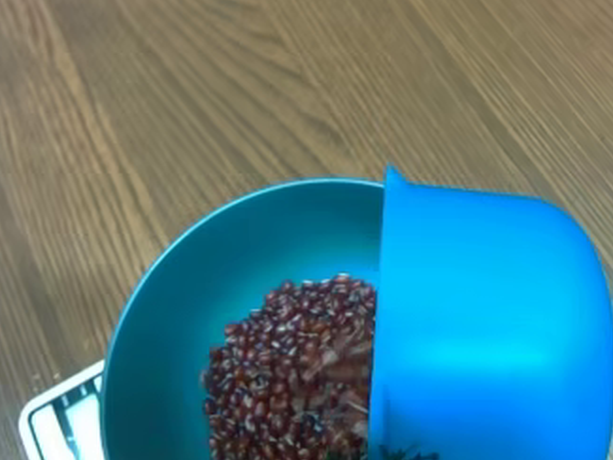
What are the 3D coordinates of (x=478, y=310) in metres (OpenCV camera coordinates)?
(0.028, 0.013, 0.096)

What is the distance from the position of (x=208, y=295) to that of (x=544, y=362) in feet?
0.68

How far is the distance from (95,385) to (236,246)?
113 mm

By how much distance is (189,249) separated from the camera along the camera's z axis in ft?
0.85

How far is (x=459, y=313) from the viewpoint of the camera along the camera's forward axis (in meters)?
0.10

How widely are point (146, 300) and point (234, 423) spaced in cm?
7.2

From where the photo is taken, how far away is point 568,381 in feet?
0.30

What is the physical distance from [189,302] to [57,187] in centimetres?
15.9

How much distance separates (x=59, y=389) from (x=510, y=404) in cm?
28.5

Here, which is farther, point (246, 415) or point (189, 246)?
point (246, 415)

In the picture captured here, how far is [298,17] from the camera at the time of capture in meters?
0.42

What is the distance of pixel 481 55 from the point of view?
39.6cm

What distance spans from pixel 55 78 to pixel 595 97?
1.131 ft

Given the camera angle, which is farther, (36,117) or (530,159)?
(36,117)

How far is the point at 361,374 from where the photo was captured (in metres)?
0.27

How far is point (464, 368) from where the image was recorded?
0.09 m

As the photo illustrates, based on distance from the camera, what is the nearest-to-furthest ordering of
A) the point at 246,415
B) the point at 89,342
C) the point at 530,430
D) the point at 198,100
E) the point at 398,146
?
1. the point at 530,430
2. the point at 246,415
3. the point at 89,342
4. the point at 398,146
5. the point at 198,100

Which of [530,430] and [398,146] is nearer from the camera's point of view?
[530,430]

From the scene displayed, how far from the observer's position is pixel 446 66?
1.294 ft

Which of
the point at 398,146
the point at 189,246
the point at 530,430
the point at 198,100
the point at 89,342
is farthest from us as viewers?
the point at 198,100

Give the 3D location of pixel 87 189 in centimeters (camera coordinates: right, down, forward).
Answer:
(-12.8, -2.3, 38.6)

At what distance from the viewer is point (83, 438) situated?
0.31 m

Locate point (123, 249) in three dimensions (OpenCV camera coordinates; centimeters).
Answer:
(-10.3, 1.2, 36.8)
